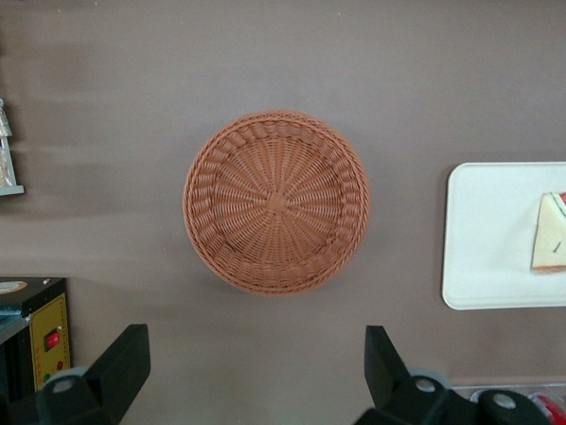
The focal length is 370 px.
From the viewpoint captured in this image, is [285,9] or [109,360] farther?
[285,9]

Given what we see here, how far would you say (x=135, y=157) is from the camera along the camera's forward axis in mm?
614

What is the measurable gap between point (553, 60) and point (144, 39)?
0.68 m

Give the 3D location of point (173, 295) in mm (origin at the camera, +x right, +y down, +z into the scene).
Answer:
(-193, 148, 651)

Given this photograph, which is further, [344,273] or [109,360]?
[344,273]

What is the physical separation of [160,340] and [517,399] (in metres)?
0.66

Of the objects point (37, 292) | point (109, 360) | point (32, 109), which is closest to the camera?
point (109, 360)

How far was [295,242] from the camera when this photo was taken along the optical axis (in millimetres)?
630

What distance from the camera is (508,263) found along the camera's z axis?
65.9 centimetres

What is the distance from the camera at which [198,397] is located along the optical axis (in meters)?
0.68

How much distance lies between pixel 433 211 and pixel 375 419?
24.15 inches

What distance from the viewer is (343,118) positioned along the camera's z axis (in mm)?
615

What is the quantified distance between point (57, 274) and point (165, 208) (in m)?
0.22

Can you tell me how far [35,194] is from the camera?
0.62 metres

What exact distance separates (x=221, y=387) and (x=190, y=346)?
0.10m

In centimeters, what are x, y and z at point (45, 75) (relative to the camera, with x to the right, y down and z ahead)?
(-38.1, -22.0, 59.1)

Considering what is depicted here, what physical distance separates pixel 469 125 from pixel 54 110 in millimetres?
694

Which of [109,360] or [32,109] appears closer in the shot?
[109,360]

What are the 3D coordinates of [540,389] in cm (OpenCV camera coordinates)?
(50.0, 34.3, 70.1)

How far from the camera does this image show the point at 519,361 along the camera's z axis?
69.1cm

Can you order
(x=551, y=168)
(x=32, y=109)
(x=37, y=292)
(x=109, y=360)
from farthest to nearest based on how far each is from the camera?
1. (x=551, y=168)
2. (x=32, y=109)
3. (x=37, y=292)
4. (x=109, y=360)

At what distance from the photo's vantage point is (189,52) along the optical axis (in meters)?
0.59

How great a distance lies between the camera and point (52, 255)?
633 mm
